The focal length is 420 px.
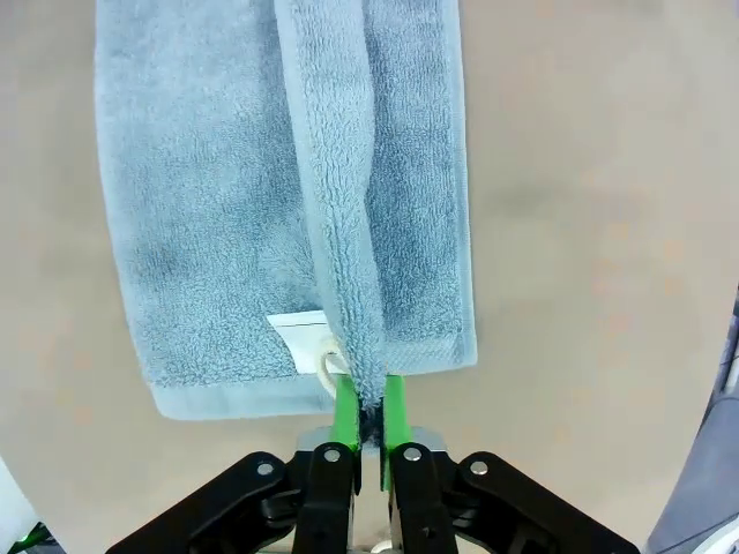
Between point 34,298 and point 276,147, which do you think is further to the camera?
point 34,298

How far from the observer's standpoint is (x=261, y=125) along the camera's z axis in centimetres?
16.9

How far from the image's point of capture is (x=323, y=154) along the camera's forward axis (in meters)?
0.143

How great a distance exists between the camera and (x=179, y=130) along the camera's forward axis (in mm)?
168

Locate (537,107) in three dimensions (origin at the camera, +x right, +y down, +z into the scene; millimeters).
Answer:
(76, -81, 169)

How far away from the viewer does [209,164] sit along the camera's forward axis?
0.571ft

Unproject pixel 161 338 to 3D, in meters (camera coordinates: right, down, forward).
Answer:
(-0.111, 0.028, 0.202)

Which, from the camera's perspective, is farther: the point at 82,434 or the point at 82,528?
the point at 82,528

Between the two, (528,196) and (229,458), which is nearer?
(528,196)

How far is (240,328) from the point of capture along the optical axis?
199 millimetres

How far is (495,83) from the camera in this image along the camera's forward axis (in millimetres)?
166

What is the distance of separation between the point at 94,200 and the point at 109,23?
0.302 feet

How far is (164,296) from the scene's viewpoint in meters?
0.194

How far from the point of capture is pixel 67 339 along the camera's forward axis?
0.203 meters

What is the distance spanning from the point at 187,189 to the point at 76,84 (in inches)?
3.54

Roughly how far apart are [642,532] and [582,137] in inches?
13.90

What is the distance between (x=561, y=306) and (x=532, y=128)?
0.091m
